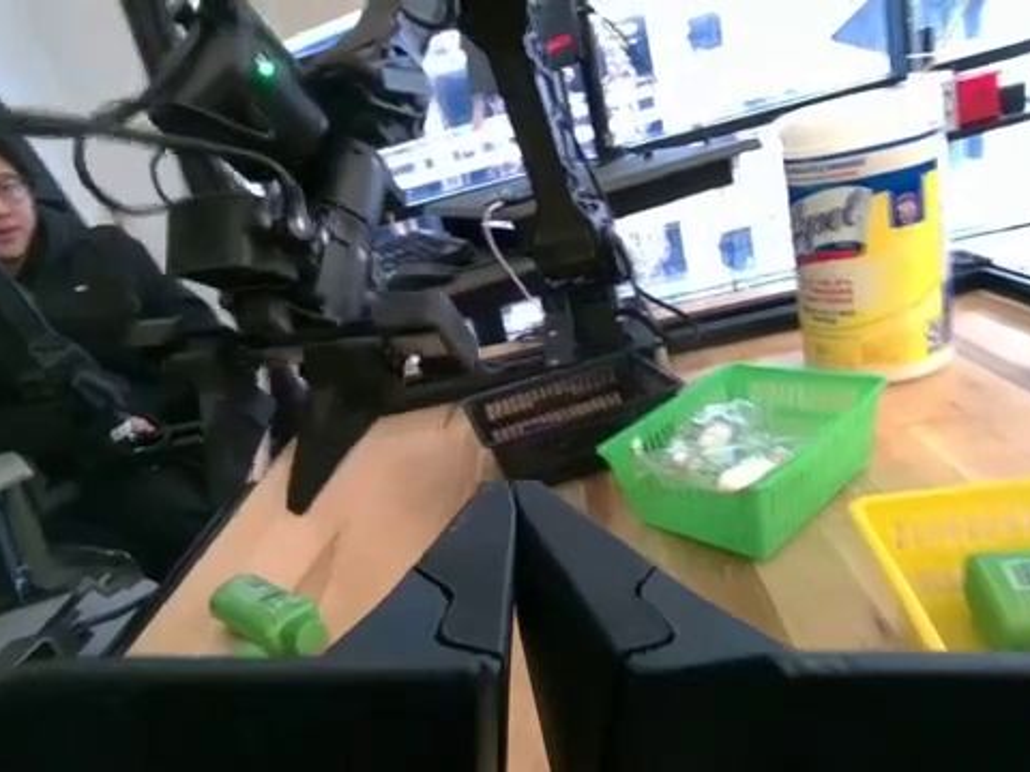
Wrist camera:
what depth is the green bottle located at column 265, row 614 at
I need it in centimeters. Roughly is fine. 43cm
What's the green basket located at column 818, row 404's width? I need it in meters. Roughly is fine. 0.17m
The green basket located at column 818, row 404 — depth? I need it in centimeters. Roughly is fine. 46cm
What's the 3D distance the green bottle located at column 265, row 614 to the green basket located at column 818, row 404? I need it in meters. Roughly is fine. 0.38m
